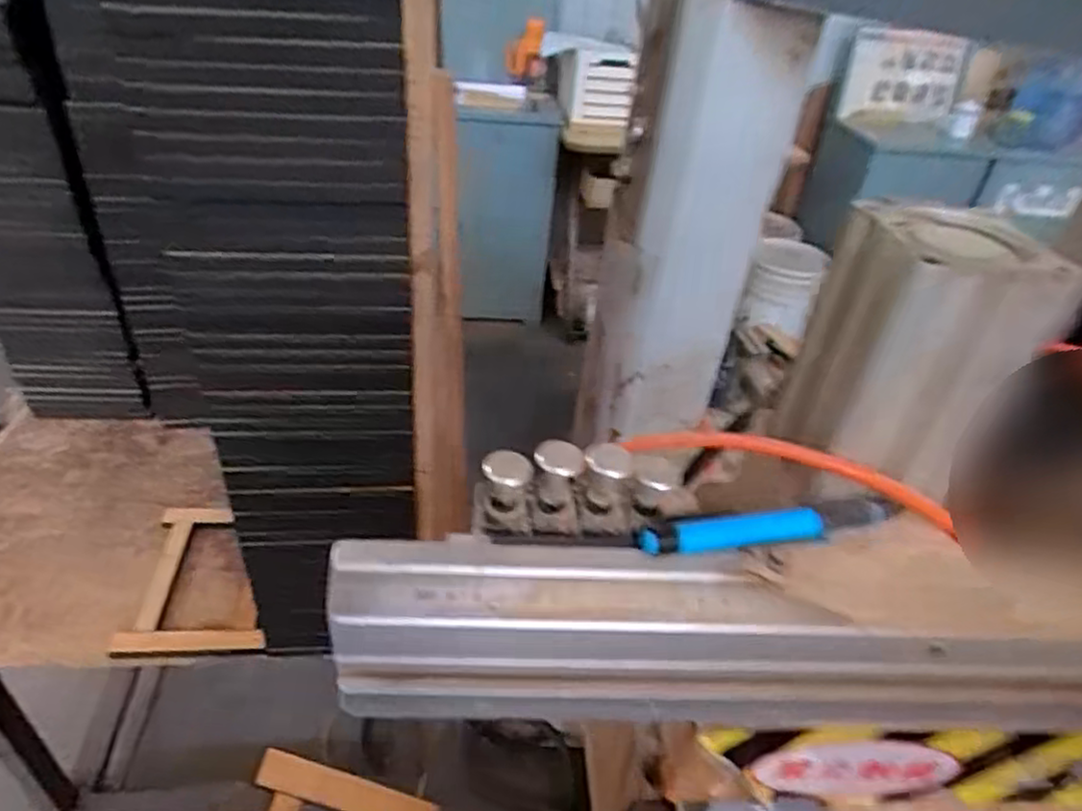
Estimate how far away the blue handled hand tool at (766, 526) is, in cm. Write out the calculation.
Opposite edges: (635, 544), (894, 511)
True span across the view ≈ 11.3 cm
Span in the image = √((894 - 635)² + (544 - 511)²) = 261 px
Focal length ≈ 700 px
Depth = focal length × true span / span in the image = 700 × 11.3 / 261 = 30.3 cm
